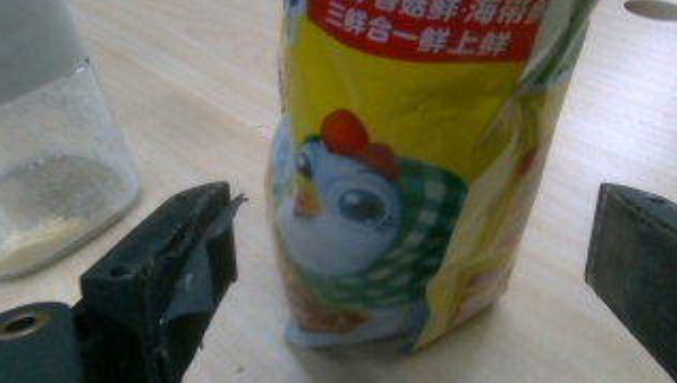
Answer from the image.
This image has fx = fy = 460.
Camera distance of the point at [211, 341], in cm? The camera is 15.8 centimeters from the point at [211, 341].
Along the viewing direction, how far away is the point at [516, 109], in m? The point at [516, 109] sits about 0.080 meters away.
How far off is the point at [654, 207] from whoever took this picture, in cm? 7.9 centimeters from the camera.
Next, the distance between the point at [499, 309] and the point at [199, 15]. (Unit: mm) Close to 334 millimeters.
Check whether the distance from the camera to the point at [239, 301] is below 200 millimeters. yes
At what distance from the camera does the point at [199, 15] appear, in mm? Around 378 millimeters.
